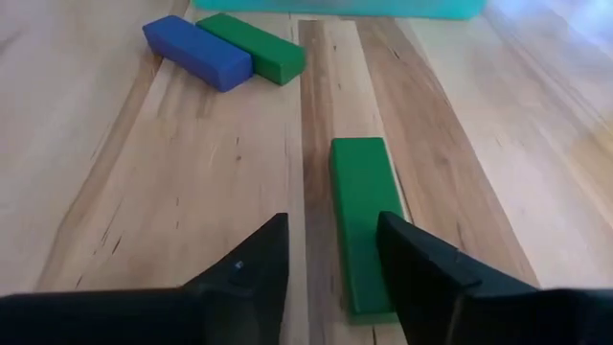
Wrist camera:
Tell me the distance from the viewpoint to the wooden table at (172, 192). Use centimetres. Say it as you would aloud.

Ten centimetres

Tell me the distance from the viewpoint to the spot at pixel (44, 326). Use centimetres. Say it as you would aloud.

Four centimetres

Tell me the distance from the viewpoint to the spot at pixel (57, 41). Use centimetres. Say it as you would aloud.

Sixteen centimetres

